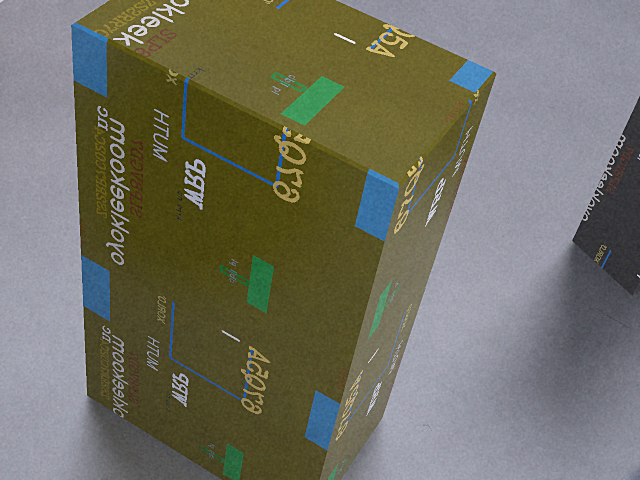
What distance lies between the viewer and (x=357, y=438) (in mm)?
351

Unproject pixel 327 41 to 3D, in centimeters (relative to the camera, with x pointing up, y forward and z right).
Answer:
(5.3, 26.4, 0.2)

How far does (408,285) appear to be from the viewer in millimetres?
298

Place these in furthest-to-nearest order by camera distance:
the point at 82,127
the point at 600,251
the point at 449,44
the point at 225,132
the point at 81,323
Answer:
the point at 449,44
the point at 600,251
the point at 81,323
the point at 82,127
the point at 225,132

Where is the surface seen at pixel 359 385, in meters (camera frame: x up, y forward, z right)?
(-0.044, 0.304, 0.012)

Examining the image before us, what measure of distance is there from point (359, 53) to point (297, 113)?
32 mm

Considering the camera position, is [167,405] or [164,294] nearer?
[164,294]

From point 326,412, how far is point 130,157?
94 mm

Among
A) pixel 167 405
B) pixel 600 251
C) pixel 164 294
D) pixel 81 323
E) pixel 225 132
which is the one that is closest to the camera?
pixel 225 132

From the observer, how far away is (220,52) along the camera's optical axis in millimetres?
253

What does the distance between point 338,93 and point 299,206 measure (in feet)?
0.098

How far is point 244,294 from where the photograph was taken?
283 mm

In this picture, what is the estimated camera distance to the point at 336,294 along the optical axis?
26.2 cm

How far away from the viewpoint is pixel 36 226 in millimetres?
426

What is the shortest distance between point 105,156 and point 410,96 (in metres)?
0.088

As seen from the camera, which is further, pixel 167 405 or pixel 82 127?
pixel 167 405

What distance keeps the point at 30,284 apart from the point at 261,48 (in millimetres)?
191

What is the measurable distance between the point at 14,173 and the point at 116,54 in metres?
0.214

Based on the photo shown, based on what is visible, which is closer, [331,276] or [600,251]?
[331,276]

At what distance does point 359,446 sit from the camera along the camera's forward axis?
0.364 m

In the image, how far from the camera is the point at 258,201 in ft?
0.841

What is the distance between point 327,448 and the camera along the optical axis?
0.307m

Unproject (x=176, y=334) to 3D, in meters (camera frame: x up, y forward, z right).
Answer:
(-0.030, 0.314, -0.045)
